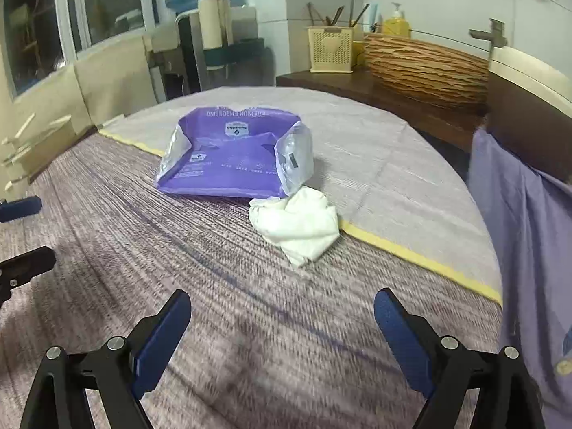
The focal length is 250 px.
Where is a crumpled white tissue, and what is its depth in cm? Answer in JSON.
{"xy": [298, 228], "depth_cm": 18.3}
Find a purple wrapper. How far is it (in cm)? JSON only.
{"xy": [233, 159], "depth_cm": 23.9}
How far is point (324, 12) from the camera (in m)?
0.599
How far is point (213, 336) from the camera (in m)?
0.145
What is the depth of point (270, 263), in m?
0.185
